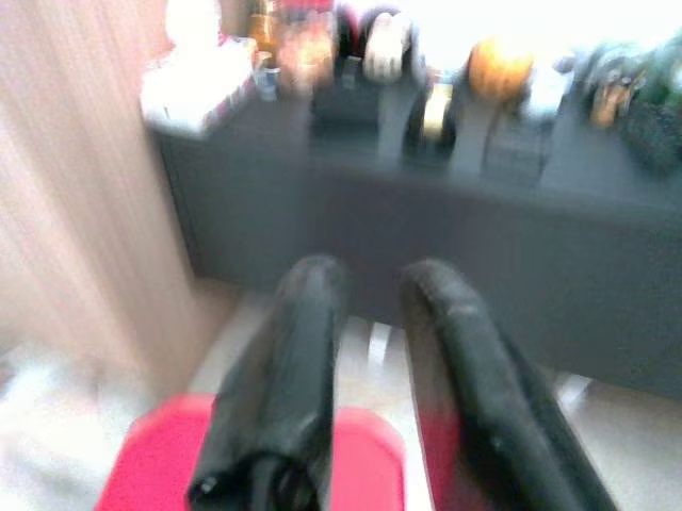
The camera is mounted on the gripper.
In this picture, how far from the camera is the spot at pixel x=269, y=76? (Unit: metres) around 0.66 m
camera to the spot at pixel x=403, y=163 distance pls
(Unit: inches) around 21 in
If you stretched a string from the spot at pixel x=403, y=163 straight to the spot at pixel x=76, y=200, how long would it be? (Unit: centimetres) around 40 cm
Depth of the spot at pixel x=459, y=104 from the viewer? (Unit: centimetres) around 60 cm
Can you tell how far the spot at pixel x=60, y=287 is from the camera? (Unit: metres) around 0.67 m
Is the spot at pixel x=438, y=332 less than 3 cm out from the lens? no
